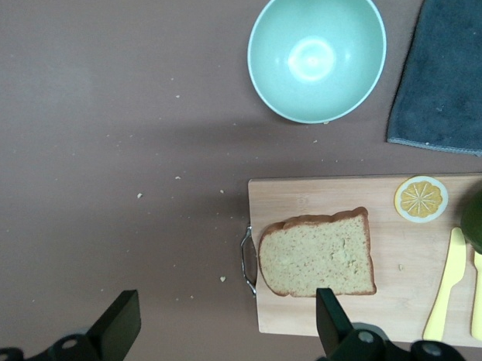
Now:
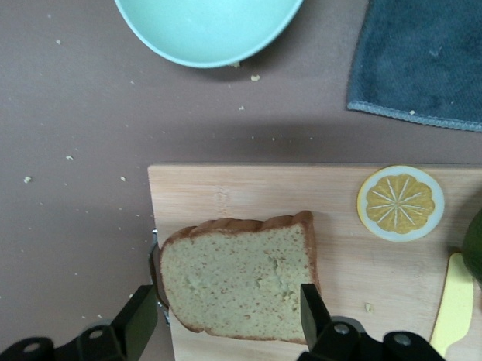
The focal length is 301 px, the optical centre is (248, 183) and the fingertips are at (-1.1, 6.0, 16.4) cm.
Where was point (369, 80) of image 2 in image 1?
[401, 125]
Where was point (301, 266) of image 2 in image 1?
[361, 242]
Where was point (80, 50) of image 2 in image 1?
[195, 102]
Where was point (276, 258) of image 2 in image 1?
[344, 238]
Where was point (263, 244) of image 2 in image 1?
[336, 230]
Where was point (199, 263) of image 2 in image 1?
[289, 246]
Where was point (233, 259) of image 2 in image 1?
[314, 241]
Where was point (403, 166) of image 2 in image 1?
[423, 176]
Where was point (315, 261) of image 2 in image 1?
[370, 238]
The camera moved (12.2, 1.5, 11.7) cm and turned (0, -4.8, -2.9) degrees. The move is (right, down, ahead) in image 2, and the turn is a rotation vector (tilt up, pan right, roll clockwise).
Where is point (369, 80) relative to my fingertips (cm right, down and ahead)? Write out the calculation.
Match in image 1: (401, 125)
Lens distortion: small
Without the rotation = (401, 125) rotated by (0, 4.8, 2.9) degrees = (437, 131)
Shift in x = 437 - 369 = 68 px
Pixels from centre = 437 - 248 = 189 px
Depth = (focal length · move right - pixels from centre · move ahead) / shift = (301 · 12.2 - 189 · 11.7) / 68 = (3672.2 - 2211.3) / 68 = 1460.9 / 68 = 21.5 cm
Right of the camera = (x - centre x) · depth / focal length = (369 - 248) · 21.5 / 301 = 8.6 cm
Down from the camera = (y - centre y) · depth / focal length = (80 - 183) · 21.5 / 301 = -7.4 cm
Offset = (right, down, depth) - fingertips = (8.6, -7.4, 21.5) - (-1.1, 6.0, 16.4) = (9.7, -13.4, 5.1) cm
Between the fingers? no
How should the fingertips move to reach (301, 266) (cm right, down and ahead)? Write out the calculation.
Match in image 1: (361, 242)
Lens distortion: small
Without the rotation = (361, 242) rotated by (0, 4.8, 2.9) degrees = (387, 251)
Shift in x = 387 - 301 = 86 px
Pixels from centre = 387 - 248 = 139 px
Depth = (focal length · move right - pixels from centre · move ahead) / shift = (301 · 12.2 - 139 · 11.7) / 86 = (3672.2 - 1626.3) / 86 = 2045.9 / 86 = 23.8 cm
Right of the camera = (x - centre x) · depth / focal length = (301 - 248) · 23.8 / 301 = 4.2 cm
Down from the camera = (y - centre y) · depth / focal length = (266 - 183) · 23.8 / 301 = 6.6 cm
Offset = (right, down, depth) - fingertips = (4.2, 6.6, 23.8) - (-1.1, 6.0, 16.4) = (5.3, 0.6, 7.4) cm
Between the fingers? no
